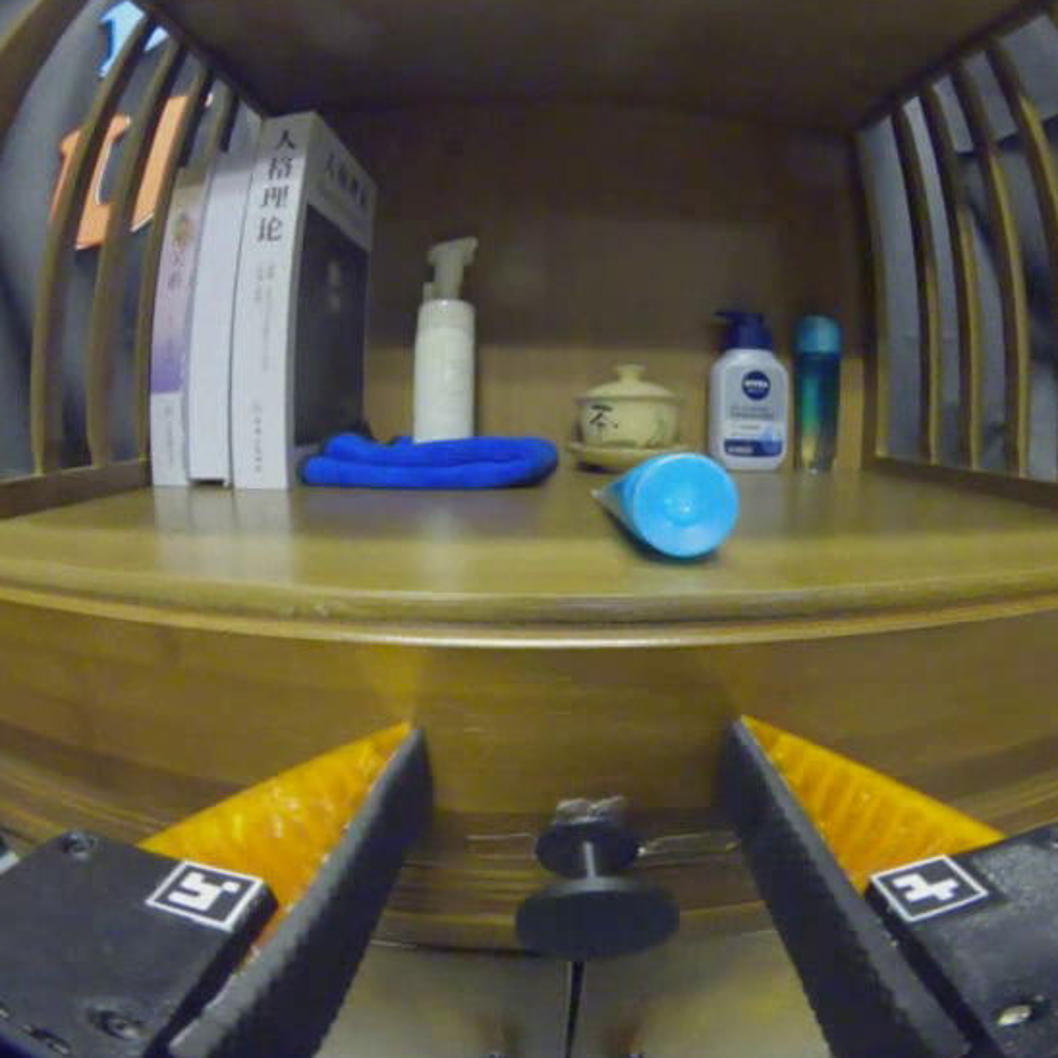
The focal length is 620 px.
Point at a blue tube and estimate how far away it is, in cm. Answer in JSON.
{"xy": [672, 499], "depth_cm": 17.3}
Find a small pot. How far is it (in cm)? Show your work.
Location: (628, 408)
Endpoints: (578, 406), (678, 406)
Span in pixels = 678 − 578 = 100 px
Real span ≈ 6.8 cm
Depth = focal length × real span ÷ span in pixels = 620 × 6.8 ÷ 100 = 42.2 cm
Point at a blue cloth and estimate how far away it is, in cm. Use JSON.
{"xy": [448, 460], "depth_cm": 34.3}
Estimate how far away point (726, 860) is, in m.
0.14
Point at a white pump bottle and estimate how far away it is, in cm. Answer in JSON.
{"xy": [448, 325], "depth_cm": 42.5}
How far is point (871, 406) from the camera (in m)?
0.48
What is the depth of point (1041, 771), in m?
0.15
